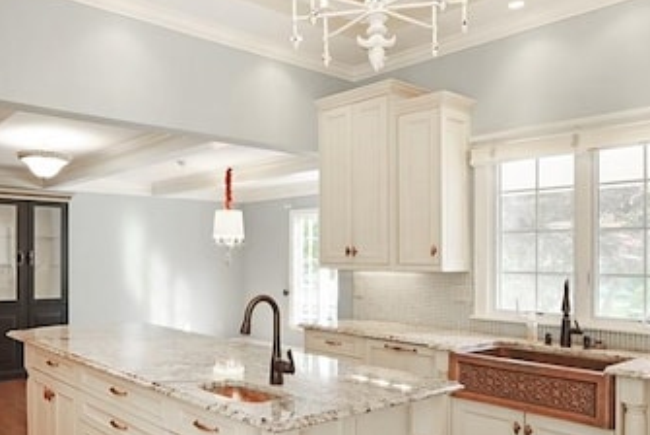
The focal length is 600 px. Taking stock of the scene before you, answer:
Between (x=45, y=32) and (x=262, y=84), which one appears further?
(x=262, y=84)

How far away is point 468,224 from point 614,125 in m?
0.94

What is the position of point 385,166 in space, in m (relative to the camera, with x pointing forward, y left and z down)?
(4.01, -0.36, -0.32)

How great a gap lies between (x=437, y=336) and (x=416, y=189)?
0.92 metres

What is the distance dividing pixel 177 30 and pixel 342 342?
2.18 meters

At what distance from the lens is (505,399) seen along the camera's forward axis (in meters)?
3.21

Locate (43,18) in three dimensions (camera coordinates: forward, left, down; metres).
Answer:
(2.91, 1.41, -1.00)

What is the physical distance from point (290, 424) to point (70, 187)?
6776 mm

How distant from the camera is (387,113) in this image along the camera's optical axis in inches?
158

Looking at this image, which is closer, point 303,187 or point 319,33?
point 319,33

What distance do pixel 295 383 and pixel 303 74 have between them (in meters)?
2.61

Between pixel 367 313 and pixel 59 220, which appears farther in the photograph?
pixel 59 220

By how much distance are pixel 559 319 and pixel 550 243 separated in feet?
1.47

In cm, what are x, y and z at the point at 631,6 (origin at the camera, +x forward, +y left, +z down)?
(351, -154, -107)

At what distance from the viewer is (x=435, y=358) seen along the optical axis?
349 centimetres

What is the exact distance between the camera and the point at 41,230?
6.61 m

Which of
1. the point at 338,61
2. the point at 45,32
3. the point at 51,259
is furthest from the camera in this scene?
the point at 51,259

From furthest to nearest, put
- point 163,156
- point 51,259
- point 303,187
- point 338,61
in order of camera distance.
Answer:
point 303,187
point 51,259
point 163,156
point 338,61

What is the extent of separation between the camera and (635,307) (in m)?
3.46

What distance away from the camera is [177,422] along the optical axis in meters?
2.10

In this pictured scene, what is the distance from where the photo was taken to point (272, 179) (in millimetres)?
7345

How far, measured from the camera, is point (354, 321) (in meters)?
4.48

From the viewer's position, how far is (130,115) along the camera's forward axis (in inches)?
128
